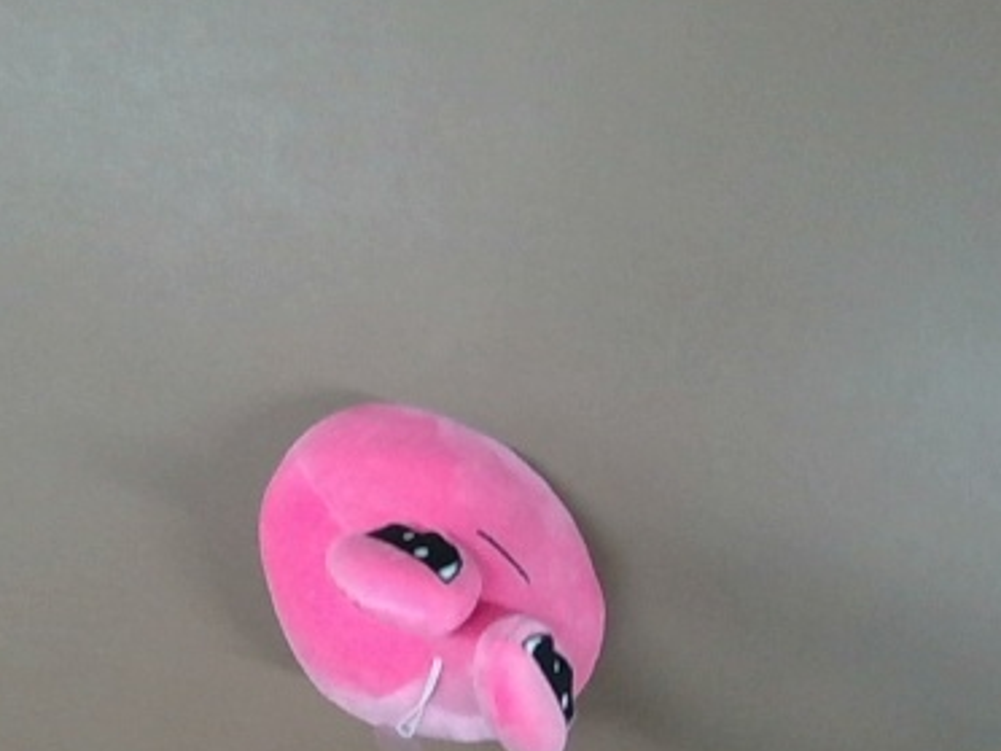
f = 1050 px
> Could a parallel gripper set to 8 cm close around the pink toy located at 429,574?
nope
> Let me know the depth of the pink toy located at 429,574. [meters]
0.409
